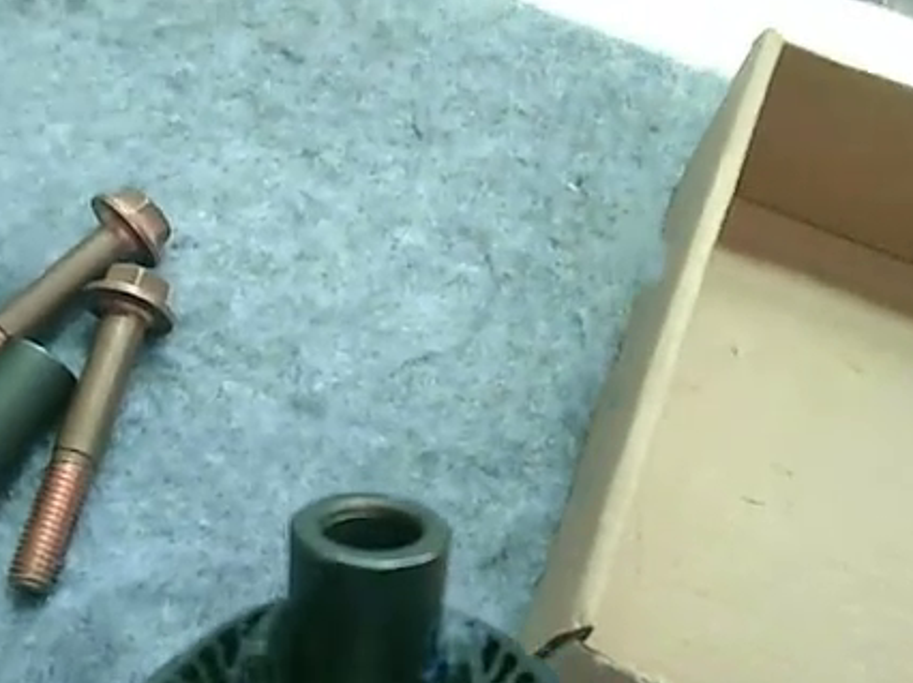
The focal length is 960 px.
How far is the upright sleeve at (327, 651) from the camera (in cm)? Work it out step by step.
Actual span ≈ 1.9 cm
Endpoints: (271, 646), (431, 663)
Span in the image = √((431 − 271)² + (663 − 646)²) = 161 px
Depth = focal length × actual span ÷ span in the image = 960 × 1.9 ÷ 161 = 11.3 cm
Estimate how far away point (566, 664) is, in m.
0.167
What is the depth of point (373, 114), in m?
0.262
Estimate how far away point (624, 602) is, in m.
0.210
